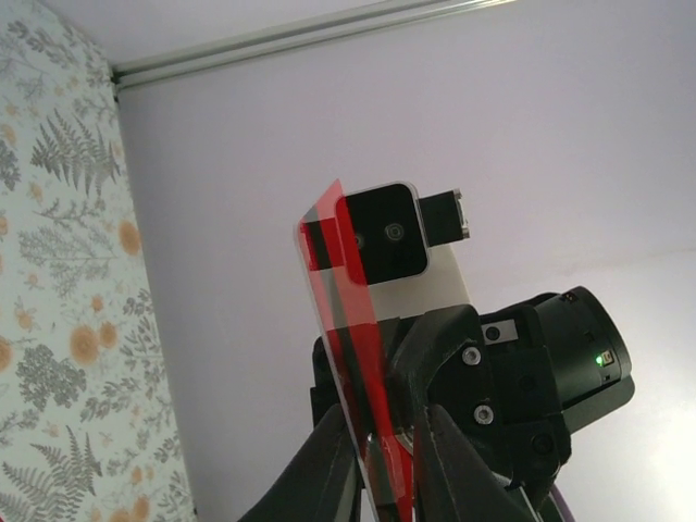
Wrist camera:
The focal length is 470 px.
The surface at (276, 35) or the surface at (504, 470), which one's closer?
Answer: Closer: the surface at (504, 470)
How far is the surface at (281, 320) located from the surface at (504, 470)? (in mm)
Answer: The distance is about 570 millimeters.
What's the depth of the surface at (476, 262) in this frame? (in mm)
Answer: Roughly 682 millimeters from the viewpoint.
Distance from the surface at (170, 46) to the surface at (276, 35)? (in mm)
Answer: ~155 millimeters
